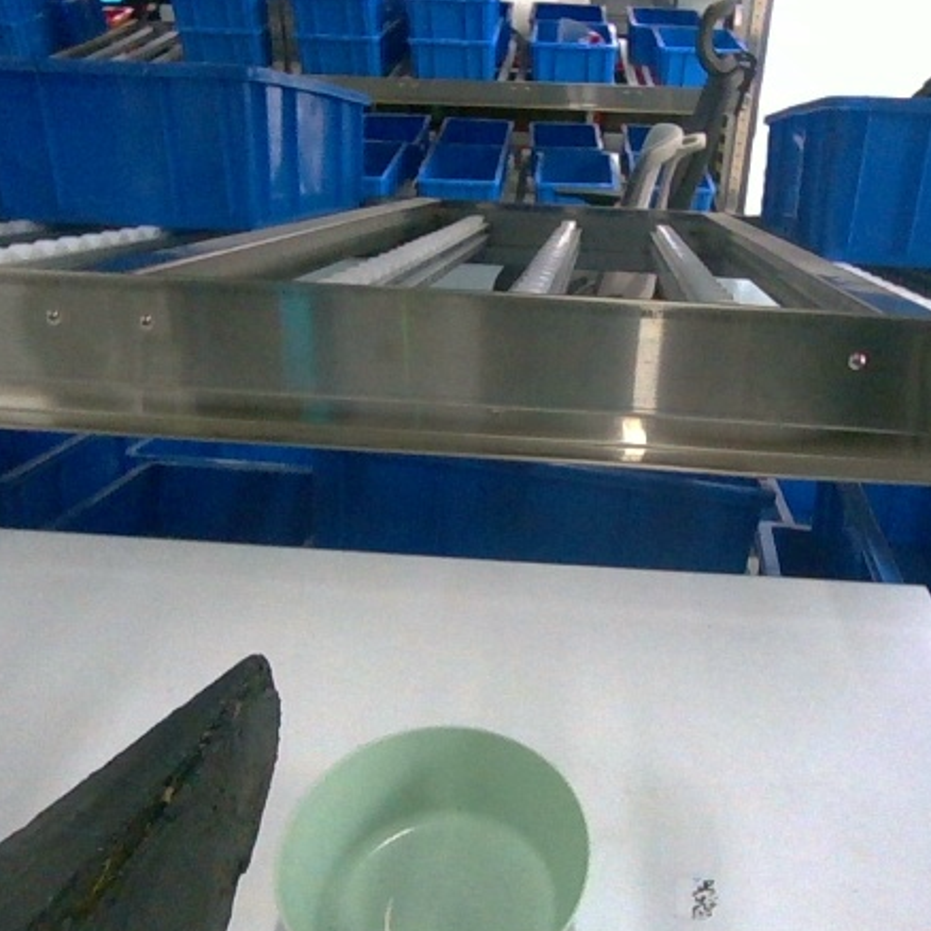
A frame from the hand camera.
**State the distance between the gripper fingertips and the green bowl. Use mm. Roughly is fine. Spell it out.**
three hundred three millimetres

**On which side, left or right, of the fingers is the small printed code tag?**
right

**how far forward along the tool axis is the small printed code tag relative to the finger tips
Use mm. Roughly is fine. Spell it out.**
one hundred fifty-three millimetres

